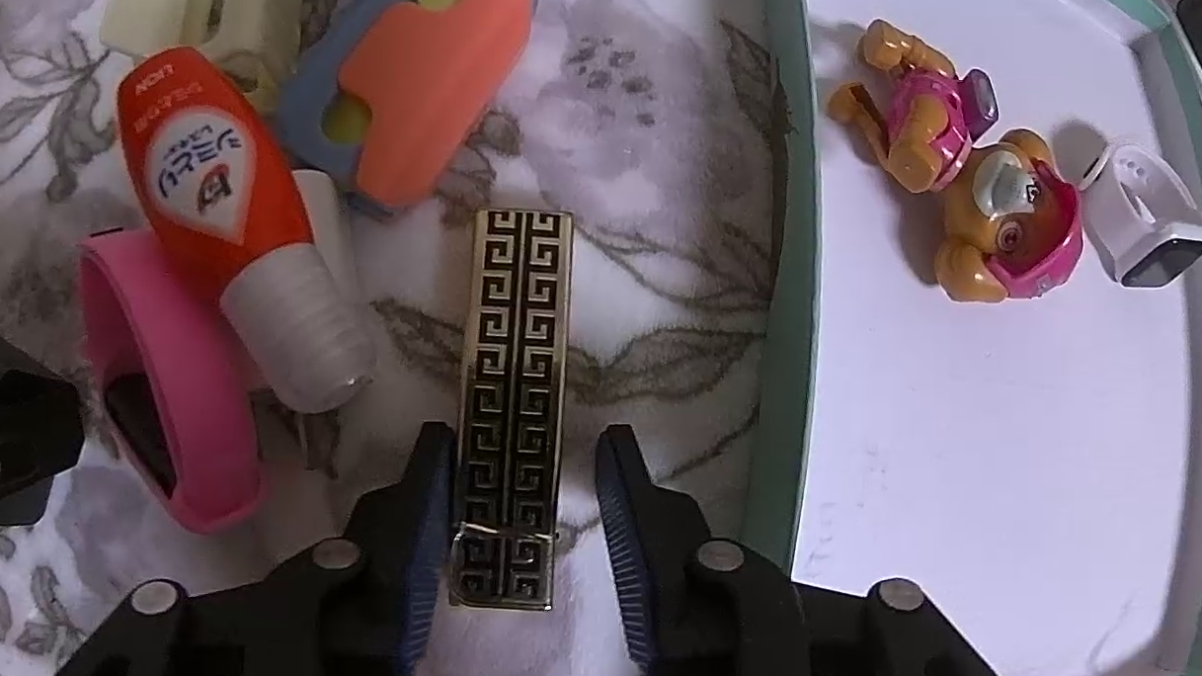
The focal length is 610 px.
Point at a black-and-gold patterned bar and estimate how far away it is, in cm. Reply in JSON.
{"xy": [515, 400], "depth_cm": 11.6}
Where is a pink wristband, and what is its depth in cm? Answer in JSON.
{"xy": [174, 376], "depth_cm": 8.9}
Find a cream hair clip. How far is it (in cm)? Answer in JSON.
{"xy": [223, 10], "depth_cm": 12.0}
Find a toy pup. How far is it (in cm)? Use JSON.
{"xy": [954, 158], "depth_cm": 11.4}
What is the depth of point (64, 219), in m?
0.138
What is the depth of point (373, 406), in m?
0.129
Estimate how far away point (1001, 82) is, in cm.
15.0
